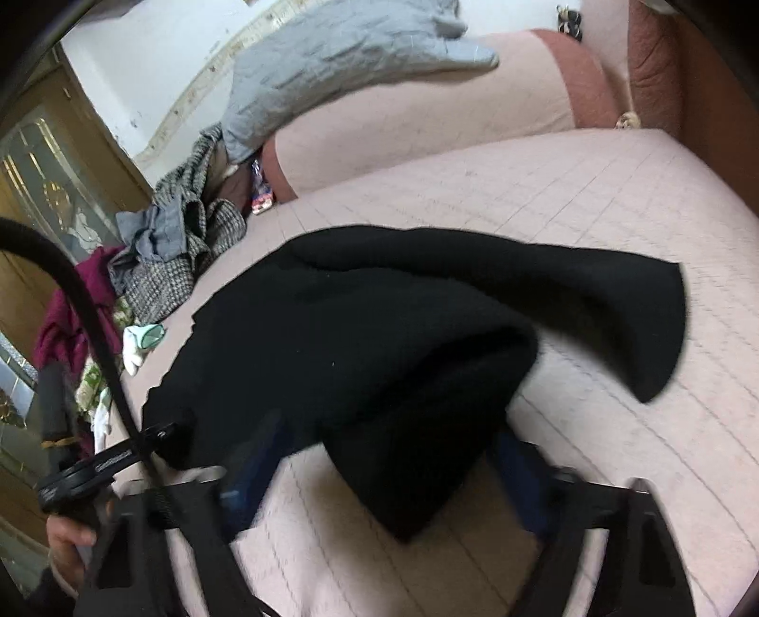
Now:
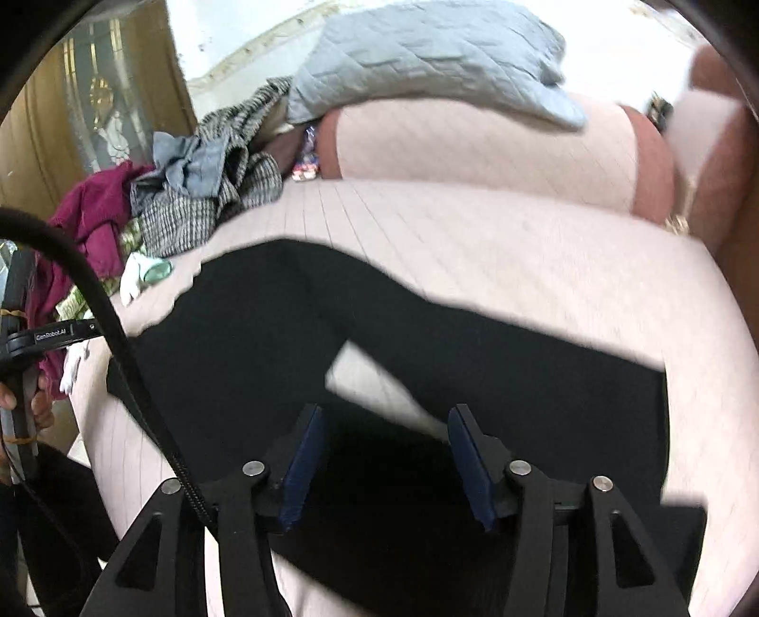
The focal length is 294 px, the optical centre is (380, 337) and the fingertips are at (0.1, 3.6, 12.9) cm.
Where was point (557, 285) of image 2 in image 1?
[513, 216]
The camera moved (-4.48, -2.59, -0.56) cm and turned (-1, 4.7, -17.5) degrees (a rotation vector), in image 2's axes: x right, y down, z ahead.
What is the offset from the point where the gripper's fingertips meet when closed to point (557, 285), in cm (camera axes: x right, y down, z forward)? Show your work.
Same point in image 1: (513, 216)
Lens distortion: too large to triangulate
Depth by eye ≈ 24.2 cm
Right of the camera ≈ 16.9 cm
Down from the camera ≈ -5.0 cm
Offset = (right, down, depth) - fingertips = (16.9, -5.0, 24.2) - (0.1, 3.6, 12.9) = (16.8, -8.6, 11.3) cm
Would closing now pinch that exact spot? no
